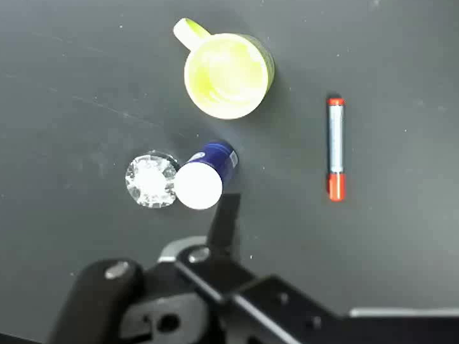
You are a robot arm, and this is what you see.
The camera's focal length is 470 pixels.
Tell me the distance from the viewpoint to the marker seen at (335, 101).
I'd estimate 56.0 centimeters.
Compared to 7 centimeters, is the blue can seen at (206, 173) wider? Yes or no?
No.
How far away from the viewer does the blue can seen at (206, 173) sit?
It's 49.6 centimeters away.
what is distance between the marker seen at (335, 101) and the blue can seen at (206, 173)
Just about 17.9 centimeters.
